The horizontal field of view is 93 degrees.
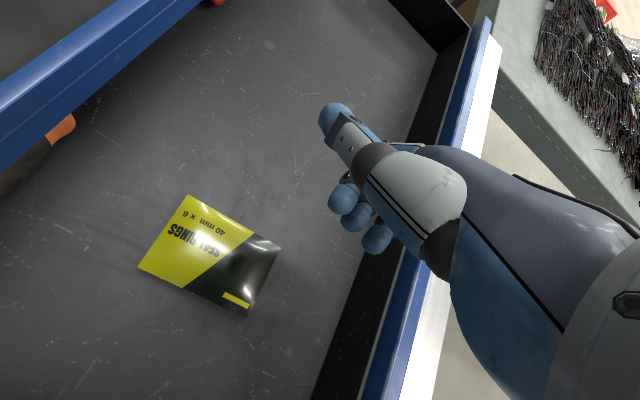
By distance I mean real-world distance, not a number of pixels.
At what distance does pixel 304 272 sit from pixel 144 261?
13.3 cm

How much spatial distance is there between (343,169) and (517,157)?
2.488 m

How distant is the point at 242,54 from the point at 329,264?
0.759ft

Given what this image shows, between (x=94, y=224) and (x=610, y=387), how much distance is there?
265 mm

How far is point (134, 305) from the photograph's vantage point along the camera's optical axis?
21.5 centimetres

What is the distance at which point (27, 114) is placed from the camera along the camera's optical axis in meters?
0.127

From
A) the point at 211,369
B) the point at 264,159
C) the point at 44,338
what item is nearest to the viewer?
the point at 44,338

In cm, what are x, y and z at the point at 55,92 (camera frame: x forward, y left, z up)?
(13.4, 11.7, 4.7)

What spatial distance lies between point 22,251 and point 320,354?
232 mm

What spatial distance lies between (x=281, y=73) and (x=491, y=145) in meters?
2.250

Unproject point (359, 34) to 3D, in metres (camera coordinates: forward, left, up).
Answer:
(0.412, -0.054, 0.224)

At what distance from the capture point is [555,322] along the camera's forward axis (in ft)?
0.162

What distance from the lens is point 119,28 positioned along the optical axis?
14.6 cm

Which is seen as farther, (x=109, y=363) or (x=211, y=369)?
(x=211, y=369)

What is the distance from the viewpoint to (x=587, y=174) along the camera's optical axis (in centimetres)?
97.0

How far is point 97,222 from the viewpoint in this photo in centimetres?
21.6

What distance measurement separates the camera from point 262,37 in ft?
1.081

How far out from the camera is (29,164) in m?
0.193

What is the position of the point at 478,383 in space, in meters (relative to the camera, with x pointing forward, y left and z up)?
(1.536, -0.801, -0.928)

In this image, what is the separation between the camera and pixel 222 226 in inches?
9.64

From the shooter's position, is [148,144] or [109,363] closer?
[109,363]

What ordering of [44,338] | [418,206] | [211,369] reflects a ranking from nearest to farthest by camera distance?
[418,206] → [44,338] → [211,369]

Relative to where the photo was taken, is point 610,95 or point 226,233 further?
point 610,95
